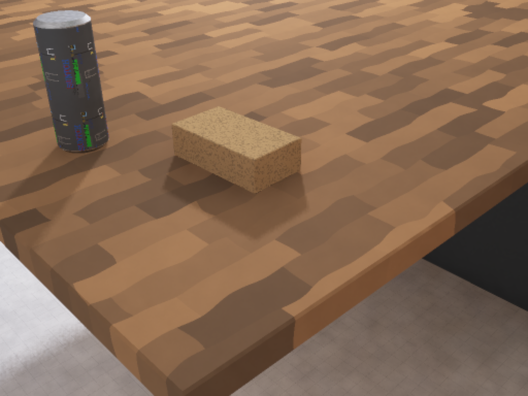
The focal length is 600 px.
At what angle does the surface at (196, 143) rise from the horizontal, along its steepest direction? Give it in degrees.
About 90 degrees.
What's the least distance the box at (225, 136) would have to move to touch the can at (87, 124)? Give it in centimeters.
About 8 centimetres.
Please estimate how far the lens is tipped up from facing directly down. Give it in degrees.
About 59 degrees.
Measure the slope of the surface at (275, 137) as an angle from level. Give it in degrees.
About 0 degrees.
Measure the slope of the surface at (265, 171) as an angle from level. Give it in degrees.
About 90 degrees.
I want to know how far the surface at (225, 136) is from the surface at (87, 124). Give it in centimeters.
About 15 centimetres.
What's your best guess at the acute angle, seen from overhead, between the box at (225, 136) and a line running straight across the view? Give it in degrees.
About 44 degrees.
